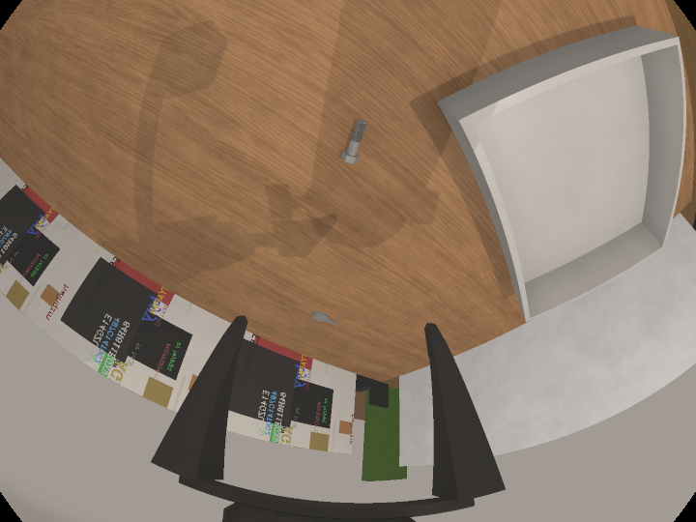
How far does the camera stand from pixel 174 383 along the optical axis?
39.4 centimetres

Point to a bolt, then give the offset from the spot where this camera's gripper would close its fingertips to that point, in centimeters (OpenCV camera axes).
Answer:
[354, 143], offset (1.3, -12.8, 5.6)

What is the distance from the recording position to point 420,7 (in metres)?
0.116

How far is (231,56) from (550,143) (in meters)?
0.286

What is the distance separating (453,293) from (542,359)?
0.937 feet

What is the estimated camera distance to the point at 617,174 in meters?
0.169

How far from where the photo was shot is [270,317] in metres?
0.411

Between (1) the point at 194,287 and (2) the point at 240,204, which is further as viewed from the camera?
(1) the point at 194,287

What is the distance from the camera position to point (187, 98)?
169 mm

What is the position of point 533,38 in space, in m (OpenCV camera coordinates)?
(0.145, -0.175, 0.112)

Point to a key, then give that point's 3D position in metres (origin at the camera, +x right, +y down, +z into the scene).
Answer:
(322, 317), at (-0.039, 0.087, 0.390)

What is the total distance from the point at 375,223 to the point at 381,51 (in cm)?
16.4

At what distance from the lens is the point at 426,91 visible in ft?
0.539

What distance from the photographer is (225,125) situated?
0.191 meters

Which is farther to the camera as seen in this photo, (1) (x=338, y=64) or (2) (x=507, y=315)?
(2) (x=507, y=315)

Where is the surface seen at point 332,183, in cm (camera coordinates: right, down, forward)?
(-1.5, -7.2, 23.2)

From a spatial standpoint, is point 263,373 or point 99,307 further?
point 263,373

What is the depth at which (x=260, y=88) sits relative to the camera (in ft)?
0.553

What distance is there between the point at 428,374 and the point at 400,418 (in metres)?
0.140

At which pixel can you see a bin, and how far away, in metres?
(578,159), 0.174 metres
